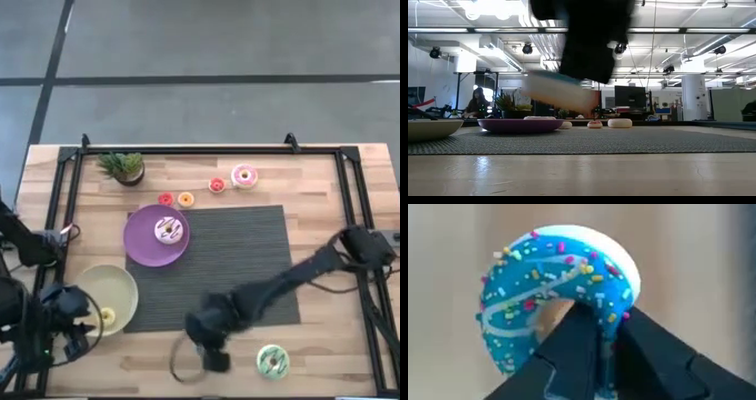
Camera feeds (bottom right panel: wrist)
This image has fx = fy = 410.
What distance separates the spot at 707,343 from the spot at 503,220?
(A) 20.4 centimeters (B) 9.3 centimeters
B
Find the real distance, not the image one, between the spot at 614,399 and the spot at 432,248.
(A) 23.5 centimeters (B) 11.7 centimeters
B
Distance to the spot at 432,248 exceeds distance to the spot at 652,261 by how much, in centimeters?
2.6 centimeters
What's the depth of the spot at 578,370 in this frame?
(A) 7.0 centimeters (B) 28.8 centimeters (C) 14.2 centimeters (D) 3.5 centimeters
A
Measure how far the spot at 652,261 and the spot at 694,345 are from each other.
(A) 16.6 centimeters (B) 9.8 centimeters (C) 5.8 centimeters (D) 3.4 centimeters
D
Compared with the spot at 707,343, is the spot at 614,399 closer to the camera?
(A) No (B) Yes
B
